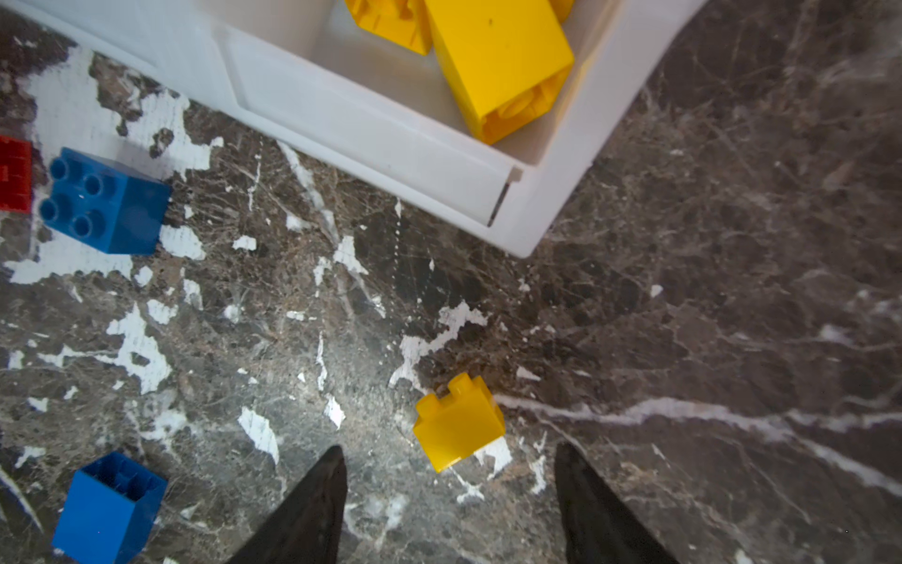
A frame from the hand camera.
Question: Reading the picture downward from its upper edge, which comes last, the yellow brick seen at 458,424 or the small blue square brick seen at 104,206?
Answer: The yellow brick

Question: From the camera's view, is it untrue that the yellow brick seen at 458,424 is not to the right of the small blue square brick seen at 104,206?
Answer: Yes

Question: If a push sent the yellow brick seen at 458,424 sliding away from the small blue square brick seen at 104,206, which direction would it head from the camera's viewpoint, right or left?
Answer: Right

Question: If objects were handed over in order from the top of the image to the bottom, which of the small blue square brick seen at 104,206 or the yellow brick seen at 458,424 would be handed over first?
Answer: The small blue square brick

